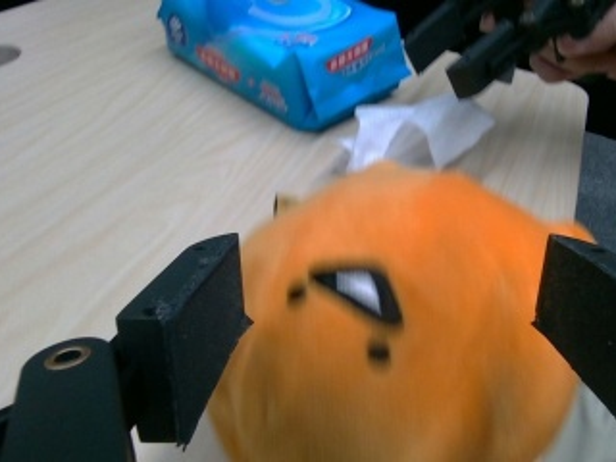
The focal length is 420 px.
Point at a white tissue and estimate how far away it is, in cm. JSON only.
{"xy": [420, 133], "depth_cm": 25.4}
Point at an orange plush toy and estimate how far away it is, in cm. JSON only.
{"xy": [395, 366], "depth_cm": 12.6}
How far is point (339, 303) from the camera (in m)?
0.13
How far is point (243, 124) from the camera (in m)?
0.33
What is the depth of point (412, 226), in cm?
14.3
